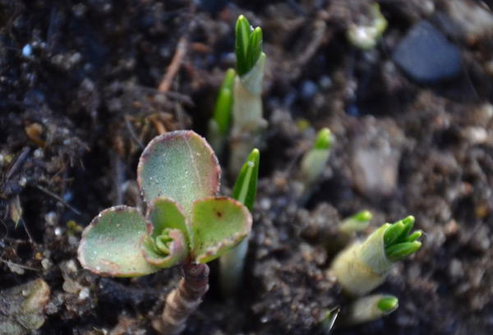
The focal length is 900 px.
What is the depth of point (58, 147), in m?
0.236
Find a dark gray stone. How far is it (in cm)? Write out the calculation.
Position in the image: (427, 55)
Edges: (400, 40), (459, 72)
Apparent size = sqrt((459 - 400)**2 + (72 - 40)**2) = 67 px
Real size ~ 2.1 cm
Distance = focal length * real size / apparent size = 900 * 2.1 / 67 = 28.2 cm
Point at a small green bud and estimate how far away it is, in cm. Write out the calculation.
Position in the image: (224, 103)
Edges: (220, 133), (229, 69)
Apparent size = sqrt((229 - 220)**2 + (133 - 69)**2) = 65 px
Real size ~ 1.8 cm
Distance = focal length * real size / apparent size = 900 * 1.8 / 65 = 24.9 cm
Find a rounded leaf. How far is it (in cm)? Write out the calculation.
Position in the image: (178, 168)
Edges: (137, 169), (220, 169)
Apparent size = 220 - 137 = 83 px
Real size ~ 1.8 cm
Distance = focal length * real size / apparent size = 900 * 1.8 / 83 = 19.5 cm
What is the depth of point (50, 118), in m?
0.238
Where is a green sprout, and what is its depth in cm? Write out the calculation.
Position in the image: (247, 94)
Edges: (237, 172), (246, 18)
Apparent size = sqrt((246 - 237)**2 + (172 - 18)**2) = 154 px
Real size ~ 4.2 cm
Distance = focal length * real size / apparent size = 900 * 4.2 / 154 = 24.5 cm
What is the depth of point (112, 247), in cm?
19.5
